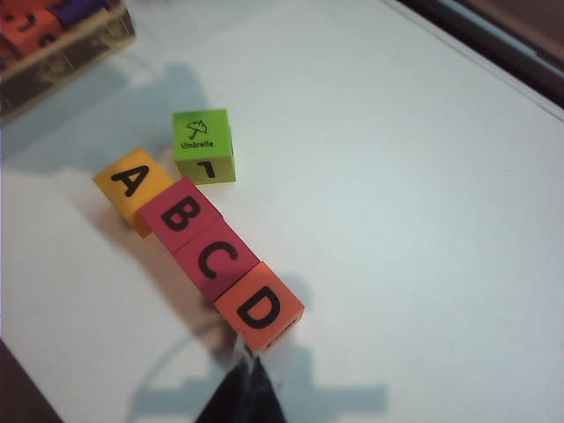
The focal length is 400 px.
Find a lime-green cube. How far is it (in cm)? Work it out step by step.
Location: (203, 132)
Endpoints: (200, 111), (206, 182)
Size in the image = √((206 - 200)² + (182 - 111)²) = 71 px
True size ≈ 6.8 cm
Distance = focal length · true size / size in the image = 400 · 6.8 / 71 = 38.3 cm
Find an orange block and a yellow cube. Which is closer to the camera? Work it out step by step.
Orange block: pixel (259, 306), depth ≈ 30.7 cm
Yellow cube: pixel (132, 181), depth ≈ 34.6 cm
Depths: 30.7 < 34.6
Closer: orange block
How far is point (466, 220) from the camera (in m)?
0.40
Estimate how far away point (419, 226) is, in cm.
39.2
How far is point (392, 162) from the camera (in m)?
0.42
